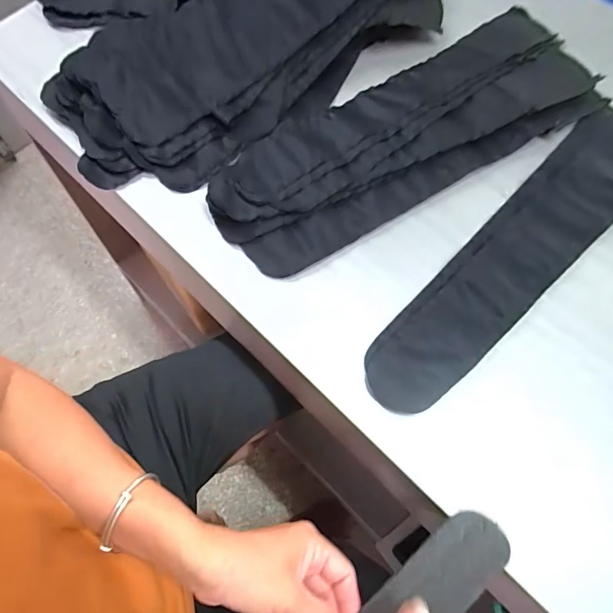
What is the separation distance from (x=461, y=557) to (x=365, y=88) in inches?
19.14

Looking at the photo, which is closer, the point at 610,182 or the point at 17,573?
the point at 17,573

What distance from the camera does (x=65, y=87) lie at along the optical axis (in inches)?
19.62

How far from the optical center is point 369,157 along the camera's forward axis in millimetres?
481

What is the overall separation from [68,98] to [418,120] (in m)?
0.39

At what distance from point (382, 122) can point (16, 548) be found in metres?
0.50

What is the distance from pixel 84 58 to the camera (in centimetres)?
51.3

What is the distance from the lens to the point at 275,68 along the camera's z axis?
20.08 inches

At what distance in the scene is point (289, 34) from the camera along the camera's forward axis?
509 millimetres

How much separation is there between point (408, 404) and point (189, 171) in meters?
0.33

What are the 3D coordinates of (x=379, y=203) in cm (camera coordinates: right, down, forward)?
(7.1, -10.3, 47.7)

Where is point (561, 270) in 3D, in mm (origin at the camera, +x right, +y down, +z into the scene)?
(239, -30, 456)

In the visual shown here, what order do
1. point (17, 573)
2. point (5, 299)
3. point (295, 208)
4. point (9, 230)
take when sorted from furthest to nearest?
point (9, 230) → point (5, 299) → point (295, 208) → point (17, 573)

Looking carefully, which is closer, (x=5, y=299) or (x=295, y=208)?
(x=295, y=208)

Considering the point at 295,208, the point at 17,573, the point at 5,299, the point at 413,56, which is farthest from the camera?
the point at 5,299

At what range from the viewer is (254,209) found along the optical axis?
44.7 cm

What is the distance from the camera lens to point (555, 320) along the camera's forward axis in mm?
437

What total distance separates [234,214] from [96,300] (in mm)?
903

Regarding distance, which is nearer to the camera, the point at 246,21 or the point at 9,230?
the point at 246,21

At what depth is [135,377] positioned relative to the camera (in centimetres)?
50.4

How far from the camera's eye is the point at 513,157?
1.690ft

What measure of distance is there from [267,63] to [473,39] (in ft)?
0.84

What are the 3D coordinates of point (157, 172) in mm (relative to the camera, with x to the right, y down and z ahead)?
(-165, -144, 480)
